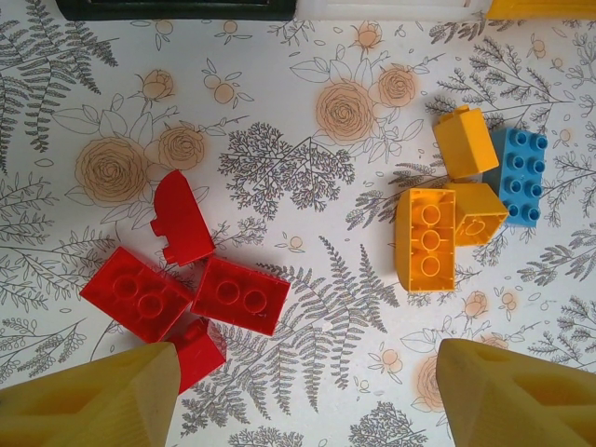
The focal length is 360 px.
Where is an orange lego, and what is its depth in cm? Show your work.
Position in the image: (425, 214)
Edges: (424, 291), (425, 189)
Size in pixels = sqrt((425 - 424)^2 + (291 - 189)^2) = 102 px
Actual size: about 6.3 cm
Depth = focal length * actual size / size in pixels = 360 * 6.3 / 102 = 22.2 cm
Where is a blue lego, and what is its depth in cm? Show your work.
Position in the image: (516, 179)
Edges: (508, 222), (518, 130)
Size in pixels = sqrt((518 - 508)^2 + (222 - 130)^2) = 93 px
Actual size: about 6.1 cm
Depth = focal length * actual size / size in pixels = 360 * 6.1 / 93 = 23.6 cm
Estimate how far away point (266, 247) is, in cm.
22.7
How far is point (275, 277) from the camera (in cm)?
21.3
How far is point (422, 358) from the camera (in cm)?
24.7
